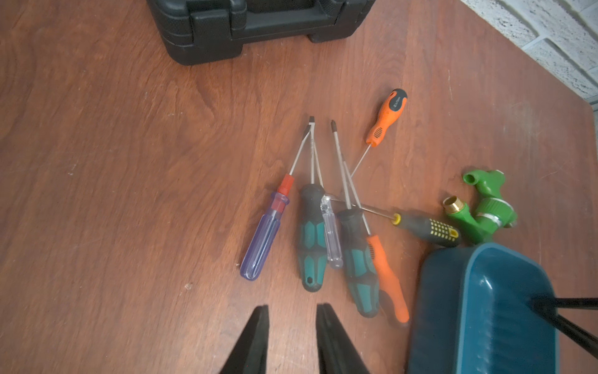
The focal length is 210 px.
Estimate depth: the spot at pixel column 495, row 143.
38.2 cm
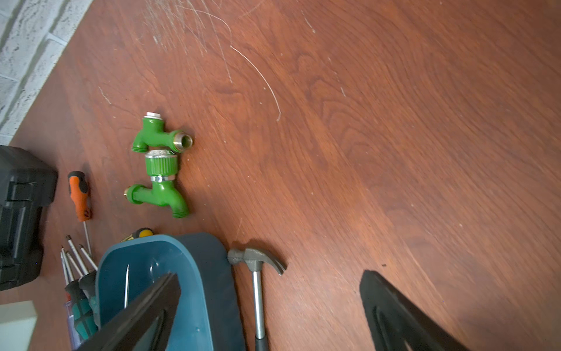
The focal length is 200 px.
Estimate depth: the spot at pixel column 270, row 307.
21.3 cm
